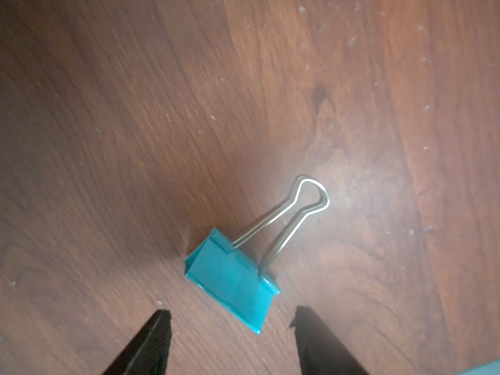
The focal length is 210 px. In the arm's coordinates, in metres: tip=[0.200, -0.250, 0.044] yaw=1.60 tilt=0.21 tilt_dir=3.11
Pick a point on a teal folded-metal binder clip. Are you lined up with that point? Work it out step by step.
Teal folded-metal binder clip: at (219, 269)
Going straight down, the gripper lands at: (235, 287)
Error right in the picture ≈ -0.008 m
Error up in the picture ≈ 0.008 m
Picture right, in the arm's axes = (cos(yaw), sin(yaw)) = (cos(1.60), sin(1.60)) = (-0.029, 1.000)
Picture up, in the arm's axes = (-sin(yaw), cos(yaw)) = (-1.000, -0.029)
Move = error right × picture right + error up × picture up = -0.008 × (-0.029, 1.000) + 0.008 × (-1.000, -0.029) = (-0.008, -0.008) m
Goal = tip + move = (0.200, -0.250) + (-0.008, -0.008) = (0.192, -0.258) m
Length of the move = √((-0.008)² + (-0.008)²) = 0.011 m
Lined up (within 0.02 m)? 0.011 < 0.02, so yes
